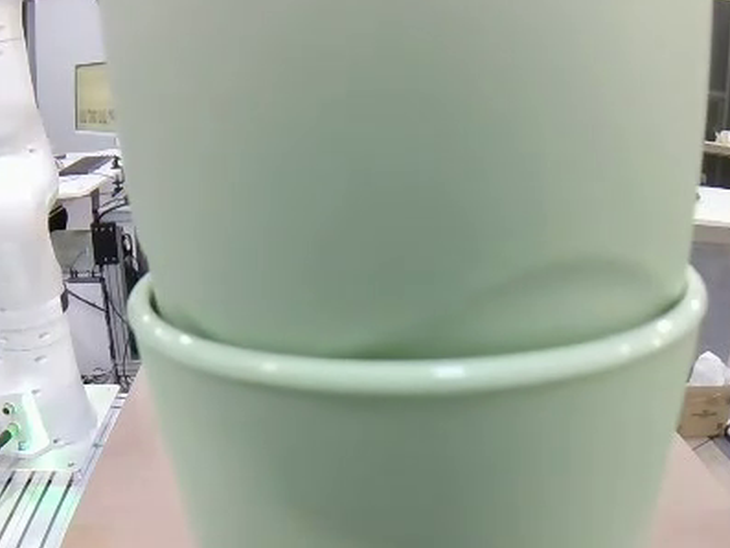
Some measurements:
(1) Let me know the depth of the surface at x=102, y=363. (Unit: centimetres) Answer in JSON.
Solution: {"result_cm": 250.9}
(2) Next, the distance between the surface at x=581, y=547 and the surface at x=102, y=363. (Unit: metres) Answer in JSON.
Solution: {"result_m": 2.696}
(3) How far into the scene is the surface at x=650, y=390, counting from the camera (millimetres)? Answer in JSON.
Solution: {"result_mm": 63}
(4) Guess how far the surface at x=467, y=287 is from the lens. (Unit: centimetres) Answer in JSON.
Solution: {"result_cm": 5.7}
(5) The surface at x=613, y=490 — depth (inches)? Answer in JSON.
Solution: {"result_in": 2.6}
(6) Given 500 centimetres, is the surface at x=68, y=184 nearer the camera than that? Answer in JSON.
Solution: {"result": true}
